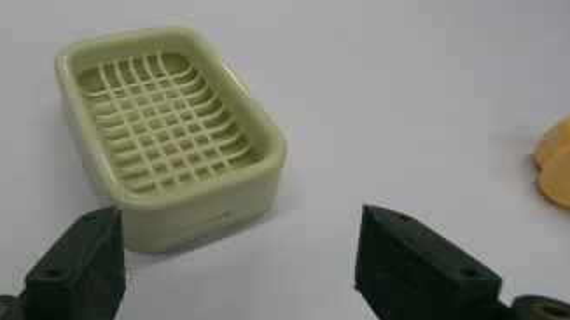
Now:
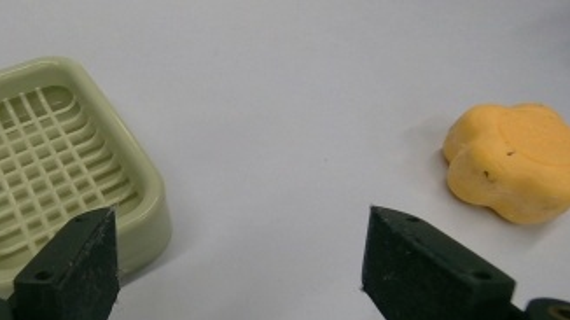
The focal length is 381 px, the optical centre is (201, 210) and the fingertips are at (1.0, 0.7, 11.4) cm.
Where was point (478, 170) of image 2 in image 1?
out of view
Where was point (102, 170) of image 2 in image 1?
[219, 129]
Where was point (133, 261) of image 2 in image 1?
[239, 214]
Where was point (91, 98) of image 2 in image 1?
[214, 65]
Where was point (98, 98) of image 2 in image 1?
[221, 65]
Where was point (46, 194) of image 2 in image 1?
[168, 143]
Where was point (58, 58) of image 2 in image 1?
[181, 28]
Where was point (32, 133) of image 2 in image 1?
[152, 91]
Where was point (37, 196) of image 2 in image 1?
[160, 143]
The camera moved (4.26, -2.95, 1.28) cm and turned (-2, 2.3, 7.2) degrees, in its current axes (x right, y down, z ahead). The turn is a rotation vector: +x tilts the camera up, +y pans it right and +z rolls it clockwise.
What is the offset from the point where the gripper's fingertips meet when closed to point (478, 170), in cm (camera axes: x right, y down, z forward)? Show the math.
In image 1: out of view, so can't triangulate
Depth by eye ≈ 17.8 cm
Right of the camera ≈ 13.1 cm
Down from the camera ≈ -1.9 cm
Offset = (right, down, depth) - fingertips = (13.1, -1.9, 17.8) - (1.0, 0.7, 11.4) = (12.1, -2.6, 6.4) cm
Between the fingers? no
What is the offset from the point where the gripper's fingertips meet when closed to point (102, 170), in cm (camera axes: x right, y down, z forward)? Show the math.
In image 1: (219, 129)
Lens distortion: small
Corrected for the turn = (219, 129) rotated by (2, -2.3, -7.2) degrees = (193, 114)
Shift in x = 193 - 102 = 91 px
Pixels from centre = 193 - 201 = -8 px
Depth = (focal length · move right - pixels from centre · move ahead) / shift = (381 · 4.26 - (-8) · 1.28) / 91 = (1623.06 - (-10.24)) / 91 = 1633.3 / 91 = 17.9 cm
Right of the camera = (x - centre x) · depth / focal length = (102 - 201) · 17.9 / 381 = -4.7 cm
Down from the camera = (y - centre y) · depth / focal length = (170 - 210) · 17.9 / 381 = -1.9 cm
Offset = (right, down, depth) - fingertips = (-4.7, -1.9, 17.9) - (1.0, 0.7, 11.4) = (-5.7, -2.6, 6.5) cm
Between the fingers? no
